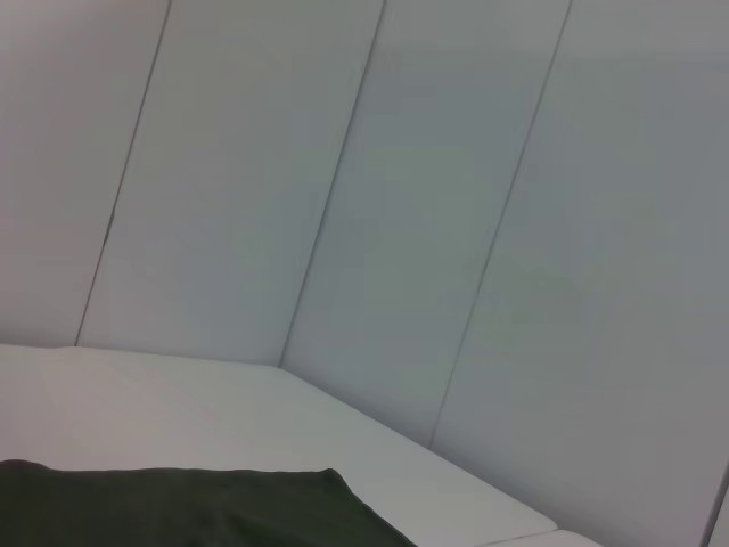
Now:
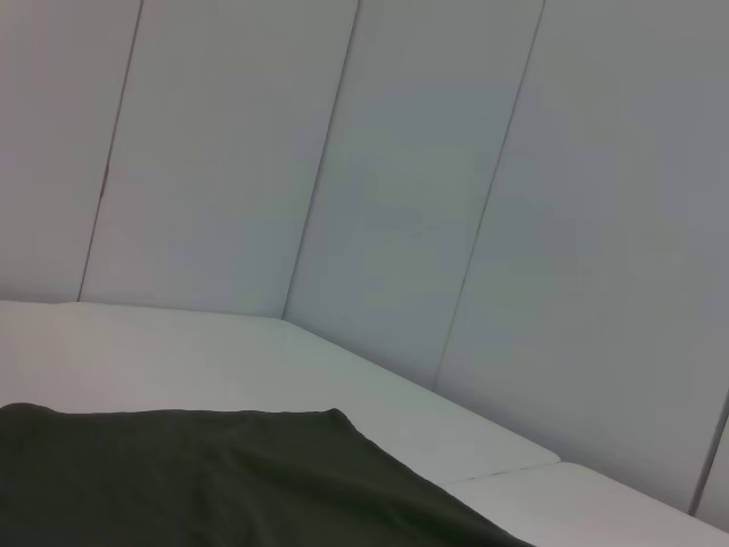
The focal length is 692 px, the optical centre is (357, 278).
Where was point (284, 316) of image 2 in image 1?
[281, 364]
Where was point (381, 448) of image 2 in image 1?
[376, 513]
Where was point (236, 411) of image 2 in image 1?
[231, 471]
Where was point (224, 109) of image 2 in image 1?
[233, 159]
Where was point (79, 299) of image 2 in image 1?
[77, 343]
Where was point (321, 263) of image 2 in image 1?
[321, 313]
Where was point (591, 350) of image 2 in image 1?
[591, 416]
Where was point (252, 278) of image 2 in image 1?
[251, 325]
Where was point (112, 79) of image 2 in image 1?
[123, 127]
